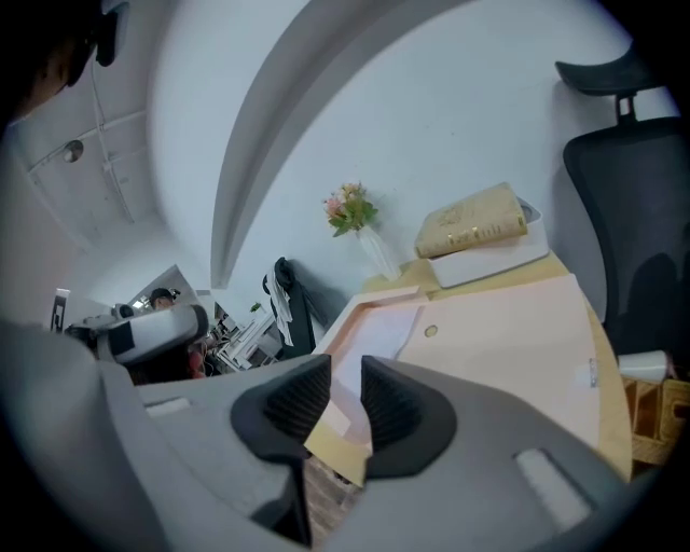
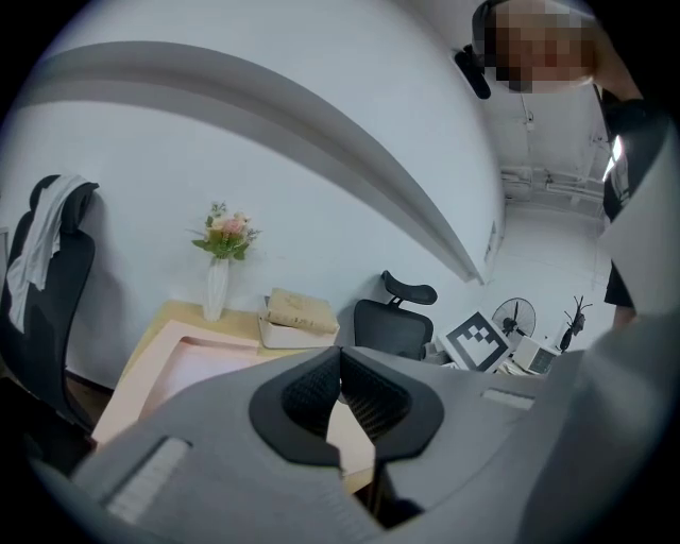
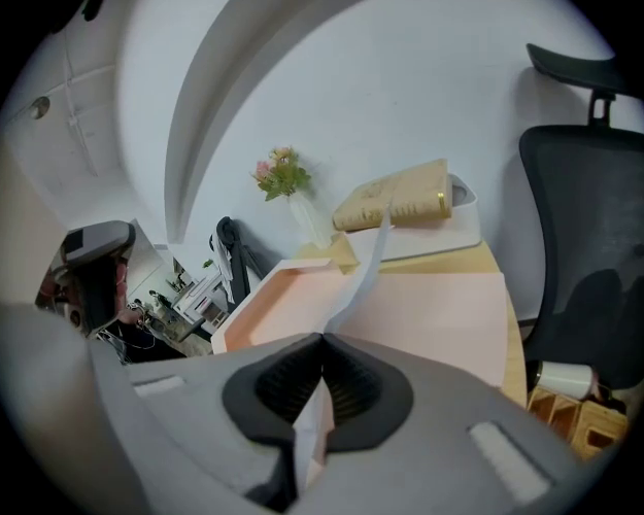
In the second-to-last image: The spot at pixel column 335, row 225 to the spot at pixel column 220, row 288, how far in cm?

About 49.3 centimetres, straight-line.

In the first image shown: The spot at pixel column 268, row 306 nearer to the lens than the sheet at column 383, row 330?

No

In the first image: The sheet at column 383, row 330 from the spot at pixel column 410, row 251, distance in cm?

About 32.3 centimetres apart.

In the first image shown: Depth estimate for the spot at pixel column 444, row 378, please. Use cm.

6.9 centimetres, roughly.

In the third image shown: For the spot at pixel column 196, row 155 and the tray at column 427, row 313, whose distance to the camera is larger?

The spot at pixel column 196, row 155, by depth.

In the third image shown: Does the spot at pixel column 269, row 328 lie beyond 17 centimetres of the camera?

Yes

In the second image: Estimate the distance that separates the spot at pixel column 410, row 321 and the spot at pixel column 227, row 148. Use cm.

119.1 centimetres or so.

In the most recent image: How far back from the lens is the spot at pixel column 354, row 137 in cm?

Around 35.7 centimetres.

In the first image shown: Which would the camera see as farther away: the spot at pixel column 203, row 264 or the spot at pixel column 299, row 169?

It would be the spot at pixel column 203, row 264.

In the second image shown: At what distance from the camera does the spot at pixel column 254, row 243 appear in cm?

52.9 centimetres, roughly.

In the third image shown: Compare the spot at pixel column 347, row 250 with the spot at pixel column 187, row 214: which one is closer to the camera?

I'd say the spot at pixel column 347, row 250.

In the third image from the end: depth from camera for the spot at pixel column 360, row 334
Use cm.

Roughly 43.9 centimetres.

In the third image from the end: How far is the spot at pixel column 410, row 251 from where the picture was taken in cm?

Roughly 57.6 centimetres from the viewpoint.

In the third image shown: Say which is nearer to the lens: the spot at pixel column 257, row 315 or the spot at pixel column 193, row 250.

the spot at pixel column 257, row 315

